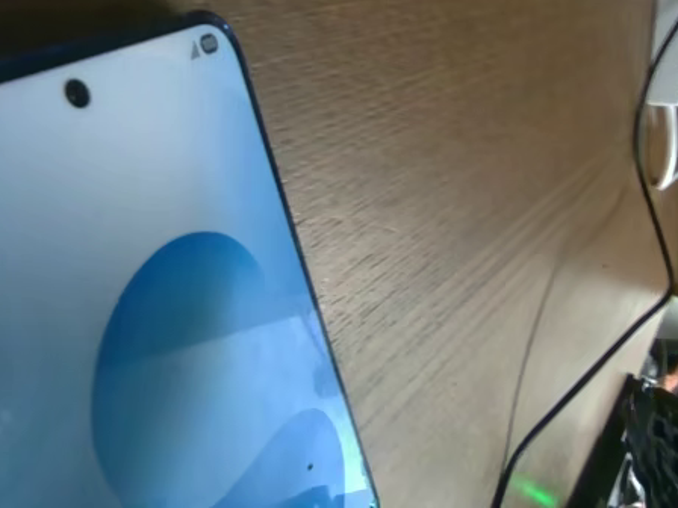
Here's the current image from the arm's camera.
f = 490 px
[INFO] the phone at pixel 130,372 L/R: Left.
